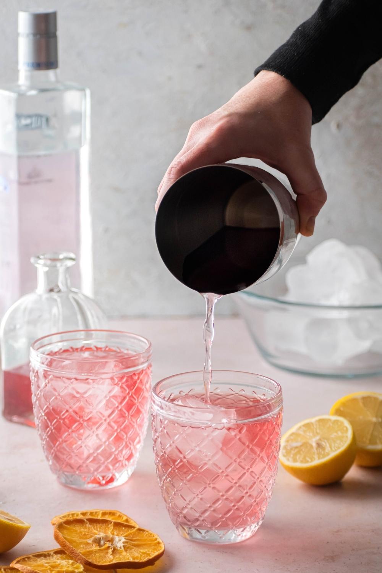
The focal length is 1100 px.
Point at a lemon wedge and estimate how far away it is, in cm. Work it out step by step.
Location: (319, 450)
Edge pixels: (281, 463), (354, 436)
Apparent span = √((354 − 281)² + (463 − 436)²) = 78 px
Real span ≈ 5.6 cm
Depth = focal length × real span ÷ apparent span = 1100 × 5.6 ÷ 78 = 79.0 cm
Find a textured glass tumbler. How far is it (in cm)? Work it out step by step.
Location: (216, 452)
Edge pixels: (216, 542), (218, 370)
Apparent span = √((218 − 216)² + (542 − 370)²) = 172 px
Real span ≈ 11.1 cm
Depth = focal length × real span ÷ apparent span = 1100 × 11.1 ÷ 172 = 71.0 cm
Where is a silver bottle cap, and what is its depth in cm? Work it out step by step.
Location: (37, 41)
Edge pixels: (37, 12), (38, 69)
Apparent span = √((38 − 37)² + (69 − 12)²) = 57 px
Real span ≈ 4.8 cm
Depth = focal length × real span ÷ apparent span = 1100 × 4.8 ÷ 57 = 92.6 cm
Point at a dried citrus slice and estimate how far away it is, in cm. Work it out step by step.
Location: (95, 514)
Edge pixels: (54, 517), (137, 524)
Apparent span = √((137 − 54)² + (524 − 517)²) = 83 px
Real span ≈ 5.5 cm
Depth = focal length × real span ÷ apparent span = 1100 × 5.5 ÷ 83 = 72.9 cm
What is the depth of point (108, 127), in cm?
114.7
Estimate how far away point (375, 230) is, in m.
1.18
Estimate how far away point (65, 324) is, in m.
0.90
